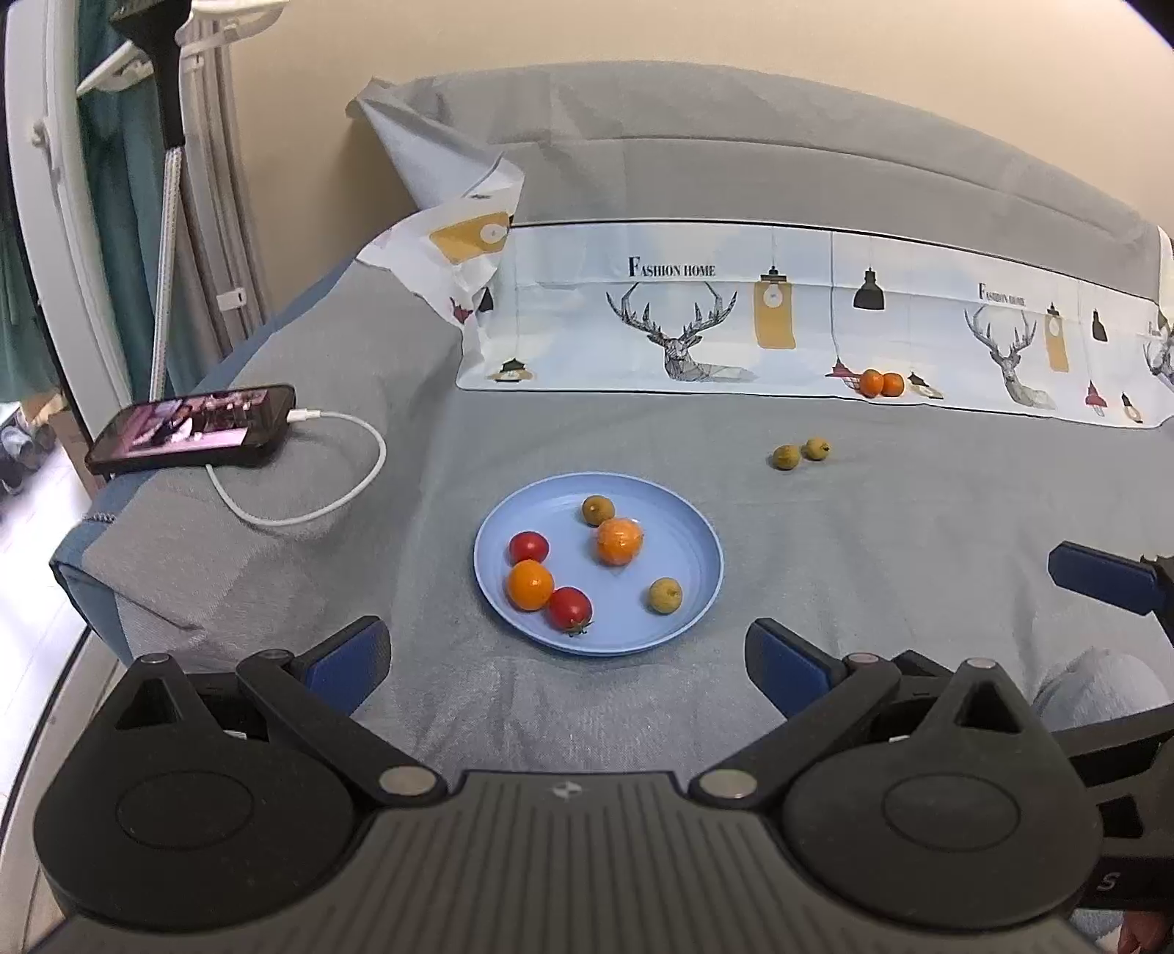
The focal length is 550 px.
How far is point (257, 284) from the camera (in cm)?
90.1
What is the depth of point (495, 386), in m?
0.67
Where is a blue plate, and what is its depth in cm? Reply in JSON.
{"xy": [672, 632], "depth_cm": 38.1}
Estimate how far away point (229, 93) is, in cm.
65.4
